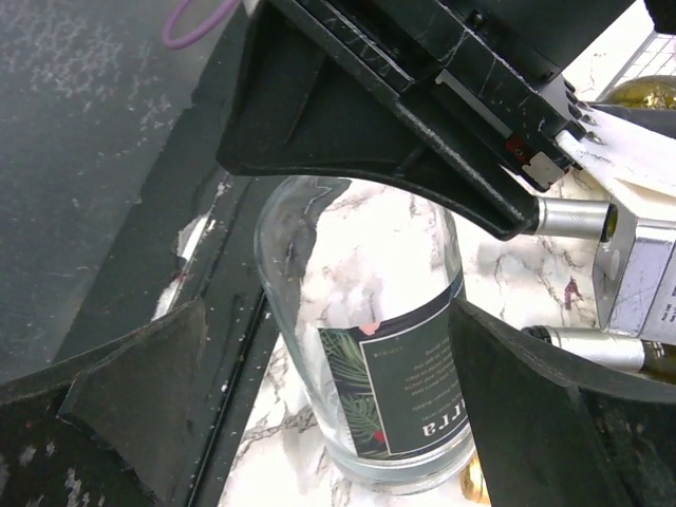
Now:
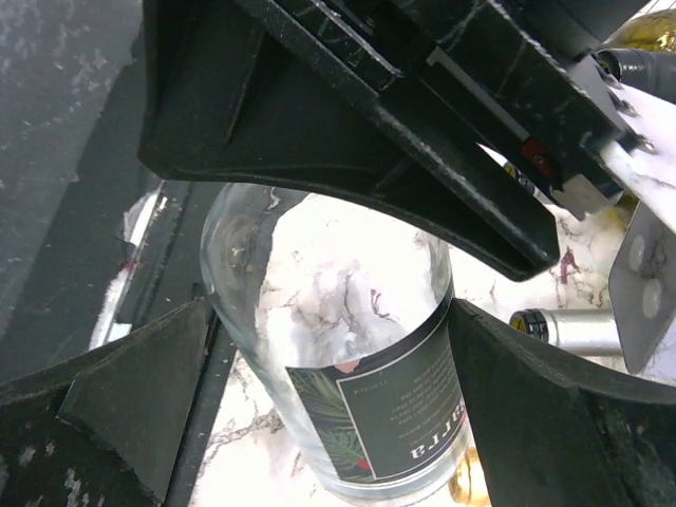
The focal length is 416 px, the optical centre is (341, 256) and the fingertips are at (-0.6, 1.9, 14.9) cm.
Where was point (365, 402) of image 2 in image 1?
[383, 367]
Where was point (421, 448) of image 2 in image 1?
[433, 426]
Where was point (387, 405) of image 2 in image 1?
[402, 372]
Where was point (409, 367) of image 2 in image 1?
[422, 336]
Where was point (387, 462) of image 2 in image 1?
[400, 435]
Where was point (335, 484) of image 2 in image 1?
[353, 464]
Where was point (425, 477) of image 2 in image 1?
[435, 462]
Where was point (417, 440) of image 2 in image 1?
[429, 417]
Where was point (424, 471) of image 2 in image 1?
[434, 454]
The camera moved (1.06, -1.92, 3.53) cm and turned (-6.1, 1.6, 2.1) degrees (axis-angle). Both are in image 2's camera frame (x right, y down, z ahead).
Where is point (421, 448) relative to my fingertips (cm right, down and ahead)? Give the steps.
Same point in image 1: (433, 426)
Lens distortion: small
Corrected for the turn = (433, 426) rotated by (6.1, -1.6, -2.1) degrees = (423, 372)
Disparity in y = 372 - 448 = -76 px
Pixels from centre = 372 - 256 = 116 px
Depth = (focal length * move down - pixels from centre * move ahead) / disparity = (416 * (-1.92) - 116 * 3.53) / (-76) = (-798.72 - 409.48) / (-76) = -1208.2 / (-76) = 15.9 cm
Right of the camera = (x - centre x) * depth / focal length = (421 - 341) * 15.9 / 416 = 3.1 cm
Down from the camera = (y - centre y) * depth / focal length = (448 - 256) * 15.9 / 416 = 7.3 cm
Offset = (right, down, depth) - fingertips = (3.1, 7.3, 15.9) - (-0.6, 1.9, 14.9) = (3.7, 5.4, 1.0) cm
Between the fingers? no
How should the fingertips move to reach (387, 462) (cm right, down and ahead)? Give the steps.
Same point in image 1: (400, 435)
Lens distortion: small
Corrected for the turn = (400, 435) rotated by (6.1, -1.6, -2.1) degrees = (392, 382)
Disparity in y = 382 - 462 = -80 px
Pixels from centre = 382 - 256 = 126 px
Depth = (focal length * move down - pixels from centre * move ahead) / disparity = (416 * (-1.92) - 126 * 3.53) / (-80) = (-798.72 - 444.78) / (-80) = -1243.5 / (-80) = 15.5 cm
Right of the camera = (x - centre x) * depth / focal length = (387 - 341) * 15.5 / 416 = 1.7 cm
Down from the camera = (y - centre y) * depth / focal length = (462 - 256) * 15.5 / 416 = 7.7 cm
Offset = (right, down, depth) - fingertips = (1.7, 7.7, 15.5) - (-0.6, 1.9, 14.9) = (2.3, 5.8, 0.6) cm
Between the fingers? no
